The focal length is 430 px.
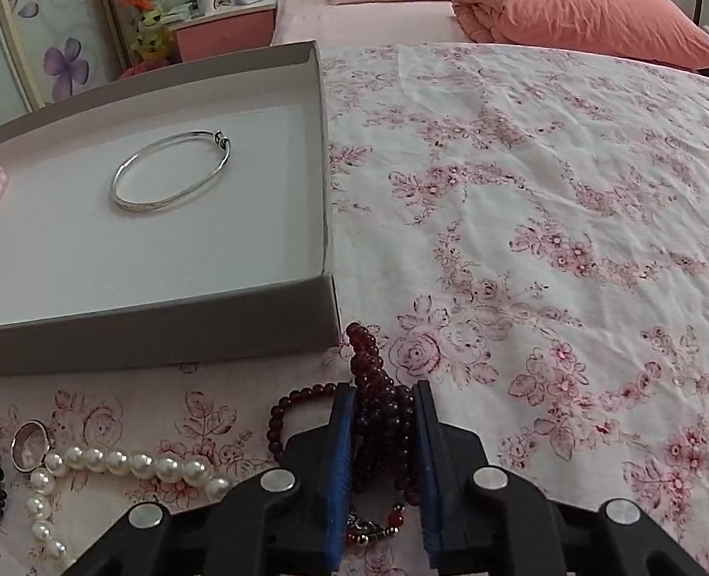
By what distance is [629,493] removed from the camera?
3.92 inches

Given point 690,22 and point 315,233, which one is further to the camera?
point 690,22

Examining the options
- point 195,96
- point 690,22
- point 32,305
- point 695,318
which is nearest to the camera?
point 695,318

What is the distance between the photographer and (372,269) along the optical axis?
6.42 inches

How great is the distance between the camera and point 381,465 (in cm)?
11.2

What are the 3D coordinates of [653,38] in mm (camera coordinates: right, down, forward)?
(758, -651, 783)

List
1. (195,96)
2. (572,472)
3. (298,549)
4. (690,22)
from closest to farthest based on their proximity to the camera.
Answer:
(298,549), (572,472), (195,96), (690,22)

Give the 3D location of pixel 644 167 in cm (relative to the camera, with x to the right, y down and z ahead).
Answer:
(16.3, -6.9, 19.9)

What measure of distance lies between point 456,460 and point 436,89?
0.804 feet

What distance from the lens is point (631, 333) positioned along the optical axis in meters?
0.135

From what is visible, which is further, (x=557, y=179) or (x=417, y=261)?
(x=557, y=179)

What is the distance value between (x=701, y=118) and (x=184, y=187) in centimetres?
37.6

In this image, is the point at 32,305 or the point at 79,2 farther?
the point at 79,2

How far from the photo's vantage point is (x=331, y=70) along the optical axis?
0.291 metres

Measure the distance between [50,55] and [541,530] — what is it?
1.927 meters

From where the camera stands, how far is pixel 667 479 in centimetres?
9.9

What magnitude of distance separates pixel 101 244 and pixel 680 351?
25.3 centimetres

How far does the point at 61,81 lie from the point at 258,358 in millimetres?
1851

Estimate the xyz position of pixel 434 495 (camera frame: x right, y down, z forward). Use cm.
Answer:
(1.4, 3.9, 7.3)

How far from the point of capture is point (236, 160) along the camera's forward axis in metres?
0.214

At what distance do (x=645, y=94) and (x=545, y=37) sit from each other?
0.745 metres

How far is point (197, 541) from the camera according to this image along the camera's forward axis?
6.5 cm

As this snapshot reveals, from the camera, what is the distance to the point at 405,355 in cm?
13.8
